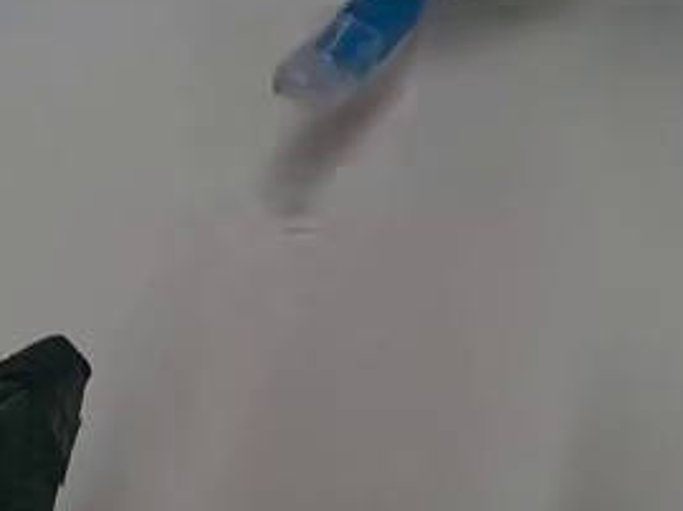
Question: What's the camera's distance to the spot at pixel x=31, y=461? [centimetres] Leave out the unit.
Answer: 8.8

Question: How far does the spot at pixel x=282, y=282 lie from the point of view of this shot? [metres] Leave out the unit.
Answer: 0.191

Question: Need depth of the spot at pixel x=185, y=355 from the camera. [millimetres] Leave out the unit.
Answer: 180

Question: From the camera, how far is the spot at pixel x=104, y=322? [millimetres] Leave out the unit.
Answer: 185

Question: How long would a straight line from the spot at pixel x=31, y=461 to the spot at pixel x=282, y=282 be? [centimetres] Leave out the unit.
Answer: 10.5

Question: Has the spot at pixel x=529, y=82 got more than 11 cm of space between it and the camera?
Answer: yes

